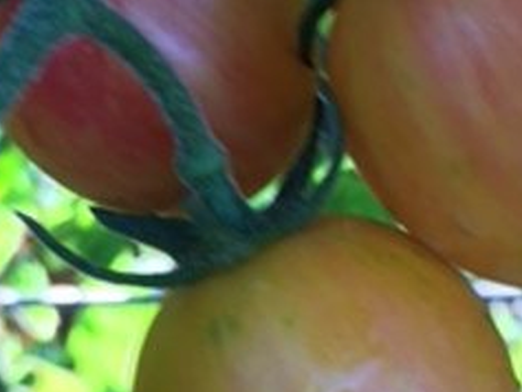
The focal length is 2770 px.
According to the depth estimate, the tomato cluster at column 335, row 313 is 28 centimeters from the camera.
